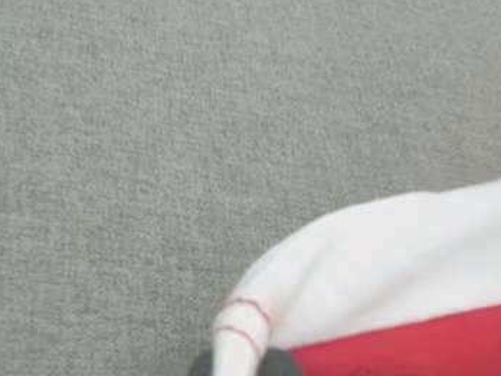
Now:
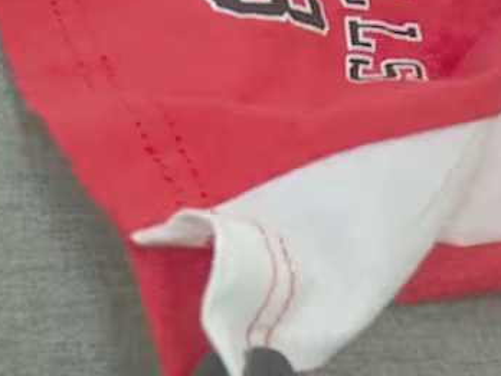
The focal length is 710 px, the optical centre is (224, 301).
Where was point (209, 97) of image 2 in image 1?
hidden
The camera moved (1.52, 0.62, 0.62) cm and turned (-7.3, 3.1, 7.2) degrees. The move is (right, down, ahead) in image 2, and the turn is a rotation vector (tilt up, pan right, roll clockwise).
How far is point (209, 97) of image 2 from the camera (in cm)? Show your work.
Same point in image 1: hidden, so can't triangulate
Depth ≈ 13.4 cm
